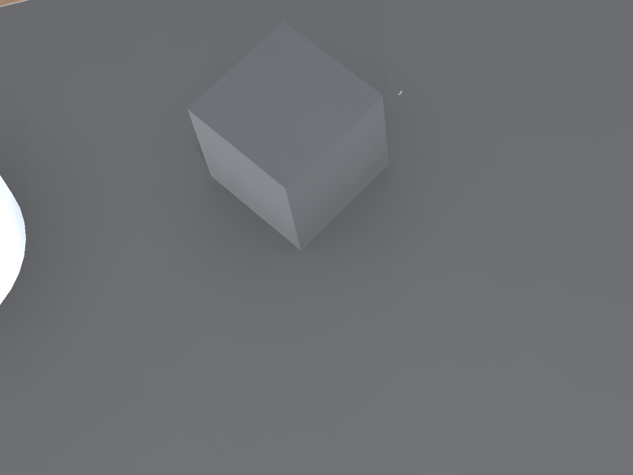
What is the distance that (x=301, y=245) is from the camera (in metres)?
0.45

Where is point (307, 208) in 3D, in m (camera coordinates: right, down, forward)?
(-0.003, -0.010, 0.434)

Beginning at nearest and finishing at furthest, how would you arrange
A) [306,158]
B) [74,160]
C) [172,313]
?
[306,158]
[172,313]
[74,160]

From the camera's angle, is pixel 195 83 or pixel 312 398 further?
pixel 195 83

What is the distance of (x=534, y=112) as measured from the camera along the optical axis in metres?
0.47

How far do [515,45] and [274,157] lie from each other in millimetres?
117

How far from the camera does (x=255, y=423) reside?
425 millimetres

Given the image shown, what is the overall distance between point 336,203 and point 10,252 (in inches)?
4.50

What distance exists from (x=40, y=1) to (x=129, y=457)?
0.19m

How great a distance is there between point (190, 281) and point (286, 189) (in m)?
0.06

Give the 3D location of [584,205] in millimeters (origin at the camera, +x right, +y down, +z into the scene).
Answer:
(93, -11, 449)

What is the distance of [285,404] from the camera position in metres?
0.43

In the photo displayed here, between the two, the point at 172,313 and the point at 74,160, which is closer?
the point at 172,313

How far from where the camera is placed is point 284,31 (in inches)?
17.24

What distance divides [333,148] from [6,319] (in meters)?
0.13

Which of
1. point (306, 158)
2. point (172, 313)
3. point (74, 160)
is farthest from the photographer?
point (74, 160)

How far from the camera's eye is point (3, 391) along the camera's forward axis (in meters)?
0.44

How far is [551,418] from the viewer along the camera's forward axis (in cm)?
41.6

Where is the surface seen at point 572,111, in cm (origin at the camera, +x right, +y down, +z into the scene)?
(9.2, -4.5, 46.6)

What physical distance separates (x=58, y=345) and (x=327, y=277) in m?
0.10

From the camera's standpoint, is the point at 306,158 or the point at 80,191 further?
the point at 80,191

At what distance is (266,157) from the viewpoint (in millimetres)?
417

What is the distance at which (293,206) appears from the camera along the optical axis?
1.390 feet
